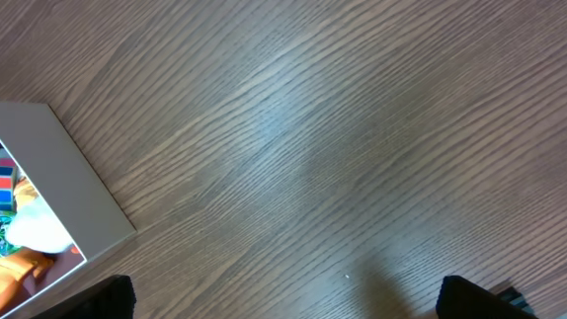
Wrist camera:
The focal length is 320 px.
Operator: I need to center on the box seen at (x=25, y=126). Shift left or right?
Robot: left
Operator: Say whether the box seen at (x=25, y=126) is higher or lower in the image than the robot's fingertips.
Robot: higher
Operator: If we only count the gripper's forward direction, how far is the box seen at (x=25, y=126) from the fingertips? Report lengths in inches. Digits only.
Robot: 10.0
